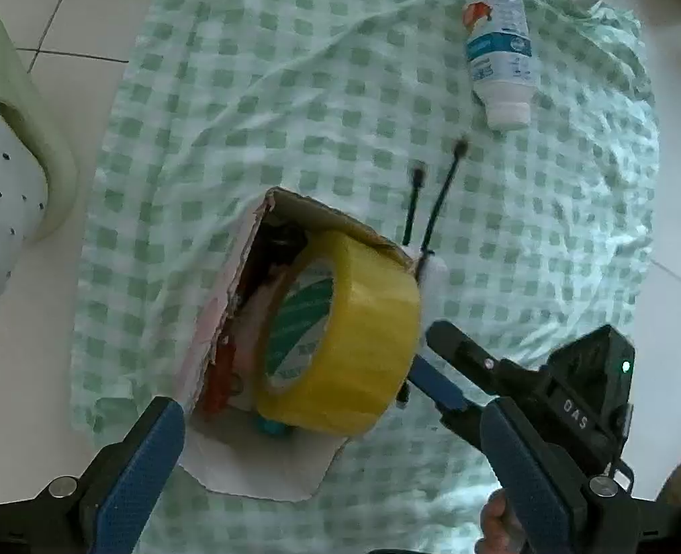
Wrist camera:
Seen from the camera, the spot at (445, 438) lies at a depth of 37.6 cm.
Relative to the camera, the spot at (298, 507) sits at a depth of 32.9 cm.
In the depth comparison of the spot at (397, 345) and the spot at (630, 67), the closer one is the spot at (397, 345).
The distance between the lens and the spot at (88, 524) is 6.1 cm.
The spot at (320, 81) lies at roughly 30.0 cm from the camera.
The camera is separated from the spot at (152, 68) by 26.5 cm.
Straight-line distance, the spot at (88, 524) to the spot at (320, 81): 31.6 cm.
